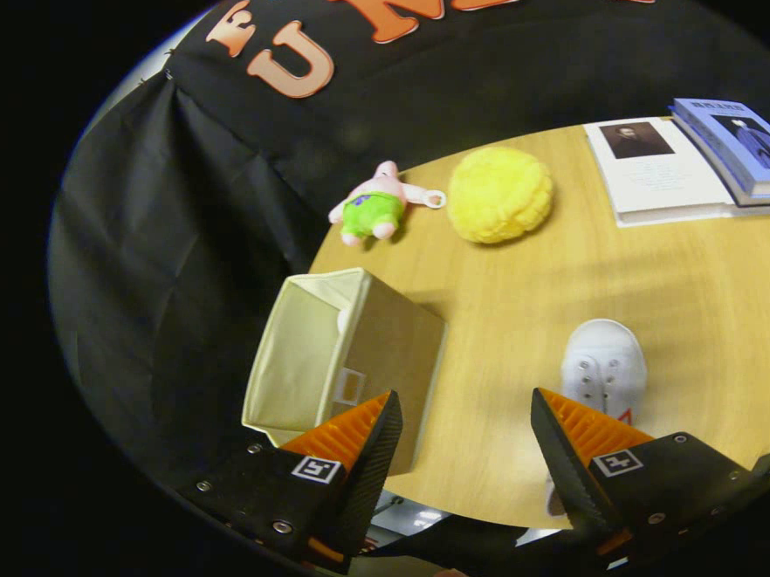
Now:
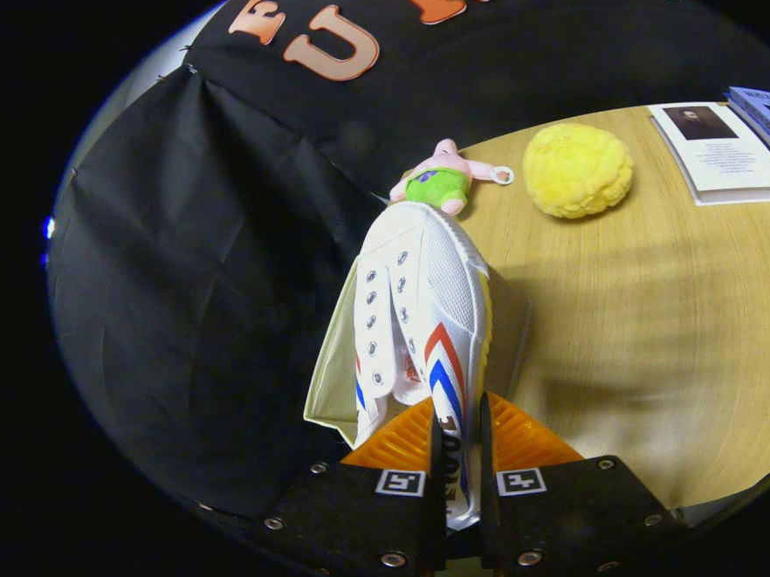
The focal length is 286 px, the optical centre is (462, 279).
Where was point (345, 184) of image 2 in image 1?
[296, 201]
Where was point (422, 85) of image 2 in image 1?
[370, 105]
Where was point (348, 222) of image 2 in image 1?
[298, 239]
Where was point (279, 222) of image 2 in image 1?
[232, 237]
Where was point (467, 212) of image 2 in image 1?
[398, 236]
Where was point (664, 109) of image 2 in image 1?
[601, 127]
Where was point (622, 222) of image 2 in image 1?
[539, 245]
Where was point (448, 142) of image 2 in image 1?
[389, 164]
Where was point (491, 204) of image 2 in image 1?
[422, 228]
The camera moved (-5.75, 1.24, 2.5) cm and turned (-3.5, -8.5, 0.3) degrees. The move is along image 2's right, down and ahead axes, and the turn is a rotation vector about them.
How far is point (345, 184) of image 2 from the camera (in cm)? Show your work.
Match in image 1: (296, 201)
Lens distortion: too large to triangulate
Depth ≈ 103.8 cm
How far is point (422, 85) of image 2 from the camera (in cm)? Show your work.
Match in image 1: (370, 105)
Lens distortion: too large to triangulate
Depth ≈ 59.7 cm
